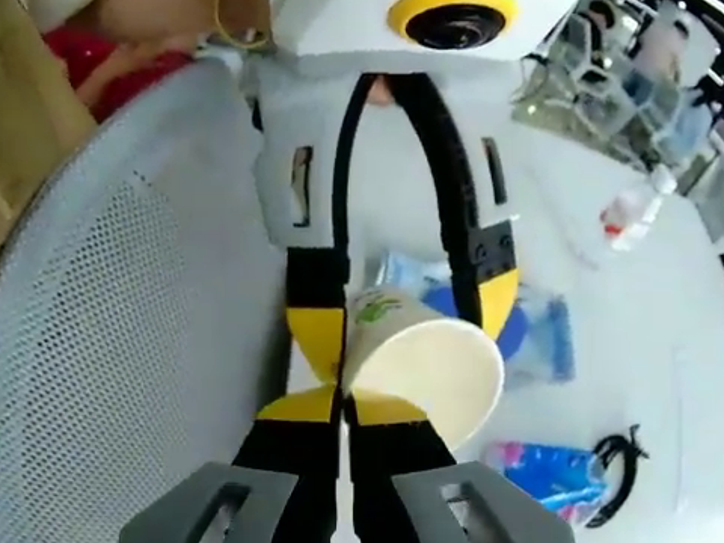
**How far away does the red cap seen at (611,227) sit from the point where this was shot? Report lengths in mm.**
290 mm.

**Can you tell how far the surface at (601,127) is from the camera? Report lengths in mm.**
2010 mm.

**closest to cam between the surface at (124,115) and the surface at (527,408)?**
The surface at (124,115).

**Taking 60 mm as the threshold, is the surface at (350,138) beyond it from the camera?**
Yep.

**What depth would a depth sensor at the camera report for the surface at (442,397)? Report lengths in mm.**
134 mm.

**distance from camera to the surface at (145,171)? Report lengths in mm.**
142 mm.

